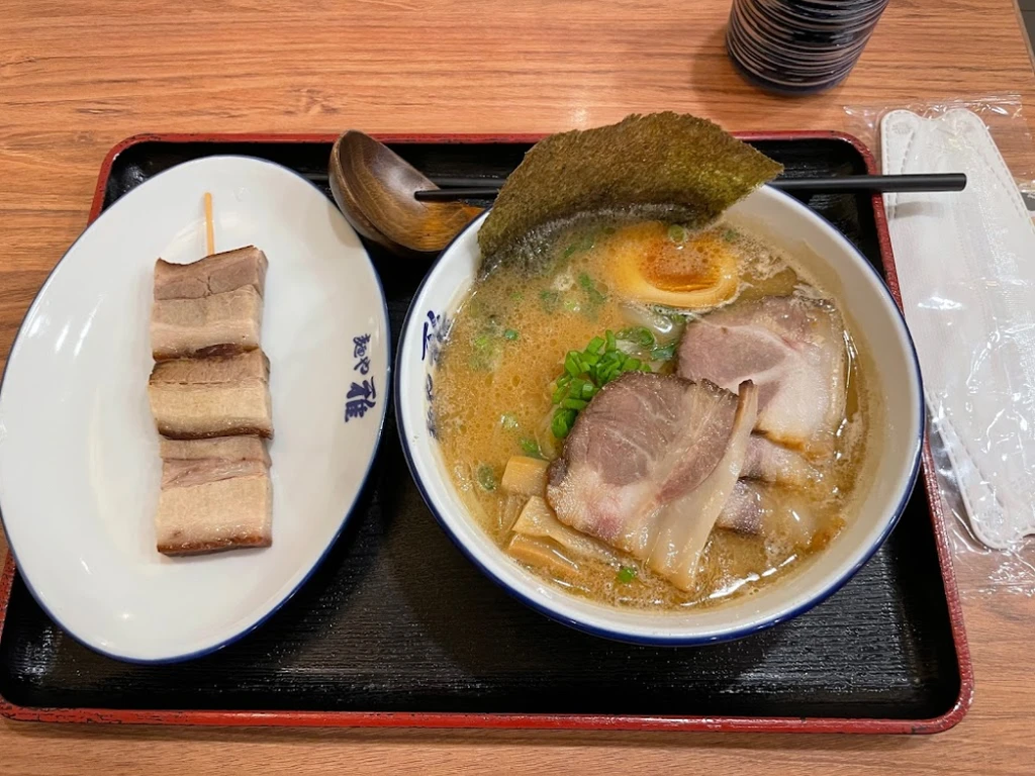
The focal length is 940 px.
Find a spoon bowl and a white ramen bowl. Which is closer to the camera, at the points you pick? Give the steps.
Spoon bowl: pixel (391, 199), depth ≈ 42.1 cm
White ramen bowl: pixel (776, 596), depth ≈ 31.9 cm
Comparison: 31.9 < 42.1
Answer: white ramen bowl
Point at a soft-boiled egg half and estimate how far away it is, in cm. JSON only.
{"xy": [672, 265], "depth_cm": 39.7}
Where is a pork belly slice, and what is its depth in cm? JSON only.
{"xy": [654, 468], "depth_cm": 34.3}
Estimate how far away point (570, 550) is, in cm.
34.0
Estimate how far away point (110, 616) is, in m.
0.37
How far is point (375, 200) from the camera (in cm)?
41.4
